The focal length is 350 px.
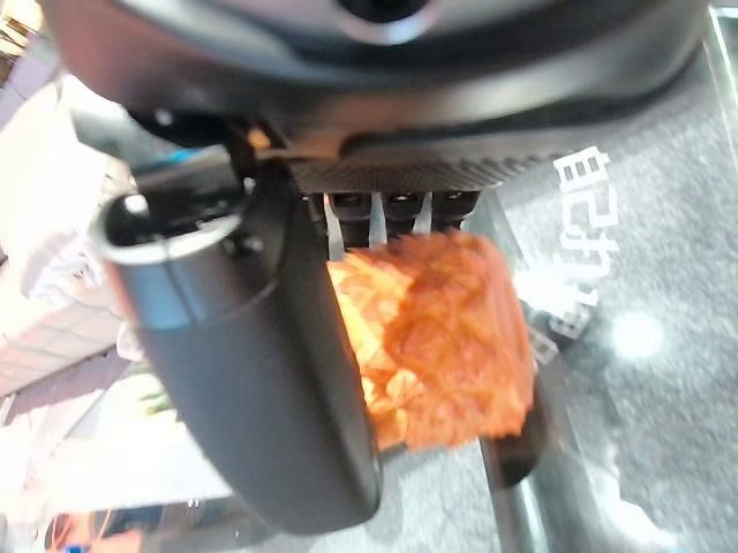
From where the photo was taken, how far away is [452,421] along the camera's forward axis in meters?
0.09

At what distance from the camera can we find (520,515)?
5.88 inches

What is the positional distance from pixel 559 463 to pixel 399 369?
109mm

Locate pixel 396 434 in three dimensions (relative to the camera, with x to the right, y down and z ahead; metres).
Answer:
(0.008, 0.039, 0.091)

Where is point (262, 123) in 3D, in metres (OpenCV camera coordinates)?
(-0.015, -0.024, 0.051)

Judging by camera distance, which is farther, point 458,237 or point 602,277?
point 602,277

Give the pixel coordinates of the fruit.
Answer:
(437, 340)

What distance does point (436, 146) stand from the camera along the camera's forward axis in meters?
0.06

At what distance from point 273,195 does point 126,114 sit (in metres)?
0.02

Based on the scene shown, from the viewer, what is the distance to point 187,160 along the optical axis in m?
0.05

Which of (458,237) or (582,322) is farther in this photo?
(582,322)

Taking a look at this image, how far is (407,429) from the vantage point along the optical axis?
0.300 ft

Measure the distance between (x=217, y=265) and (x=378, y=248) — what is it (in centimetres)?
7.0

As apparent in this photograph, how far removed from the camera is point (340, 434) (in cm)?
6.9

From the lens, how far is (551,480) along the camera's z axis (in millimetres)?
150

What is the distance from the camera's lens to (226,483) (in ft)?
0.21

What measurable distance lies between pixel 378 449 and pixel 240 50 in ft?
0.29

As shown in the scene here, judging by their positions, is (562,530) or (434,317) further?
(562,530)
